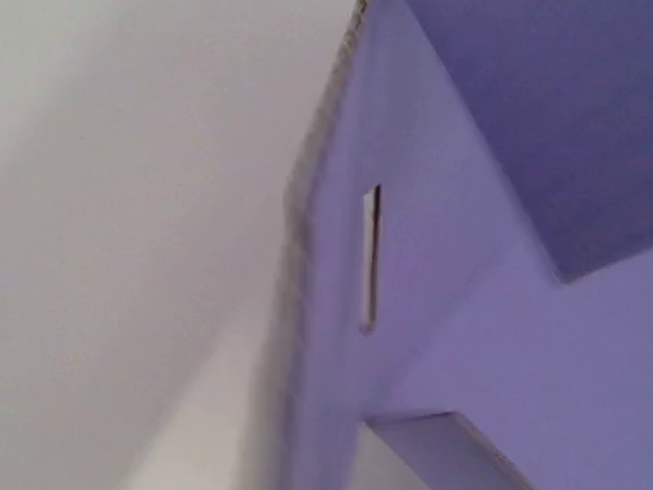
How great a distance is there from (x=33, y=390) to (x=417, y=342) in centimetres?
13.7

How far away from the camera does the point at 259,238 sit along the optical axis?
0.26 metres

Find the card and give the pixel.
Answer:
[648, 330]

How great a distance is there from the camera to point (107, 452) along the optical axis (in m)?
0.22

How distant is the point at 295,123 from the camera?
0.925 feet

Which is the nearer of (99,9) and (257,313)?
(257,313)

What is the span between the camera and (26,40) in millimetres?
294

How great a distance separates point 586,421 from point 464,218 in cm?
8.5

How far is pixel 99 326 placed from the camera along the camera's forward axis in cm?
24.2

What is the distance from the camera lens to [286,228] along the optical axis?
26.1cm

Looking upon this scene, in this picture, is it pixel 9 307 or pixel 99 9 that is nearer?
pixel 9 307

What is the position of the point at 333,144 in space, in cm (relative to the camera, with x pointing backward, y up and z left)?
(-27.5, 4.0, -0.3)

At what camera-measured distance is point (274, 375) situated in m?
0.24

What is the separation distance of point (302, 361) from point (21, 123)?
154mm

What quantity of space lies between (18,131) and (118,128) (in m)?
0.04

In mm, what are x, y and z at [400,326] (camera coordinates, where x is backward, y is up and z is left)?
(-242, -29, -26)

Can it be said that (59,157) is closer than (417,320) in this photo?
No

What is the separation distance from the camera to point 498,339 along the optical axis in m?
0.24
